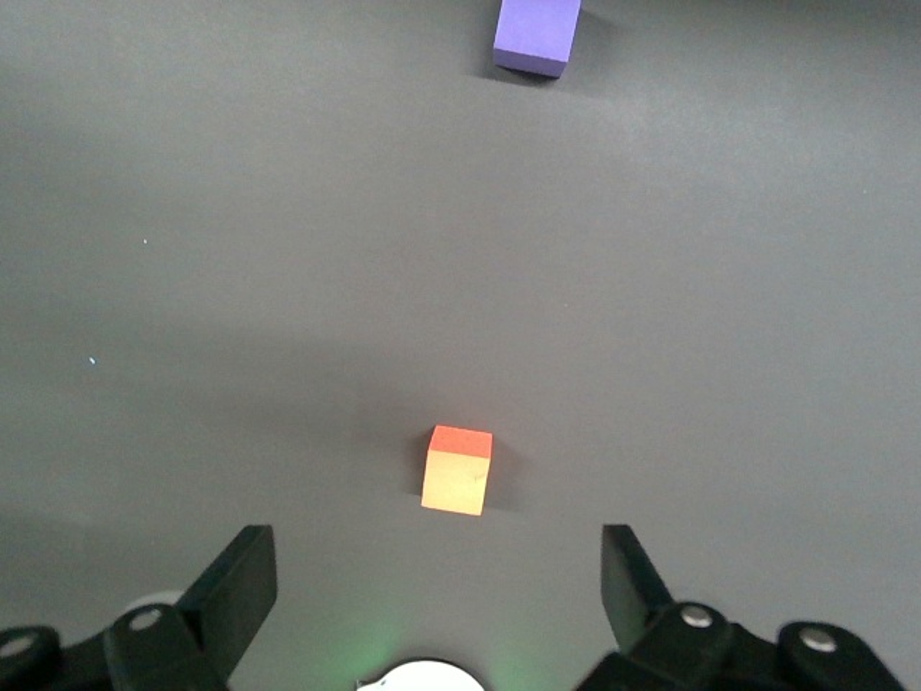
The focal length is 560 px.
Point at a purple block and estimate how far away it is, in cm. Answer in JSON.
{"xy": [536, 29], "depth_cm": 43.4}
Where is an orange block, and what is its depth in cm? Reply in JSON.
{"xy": [458, 452], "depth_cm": 53.3}
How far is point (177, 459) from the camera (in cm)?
61.7
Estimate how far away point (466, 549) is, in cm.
61.9
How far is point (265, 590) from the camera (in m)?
0.145
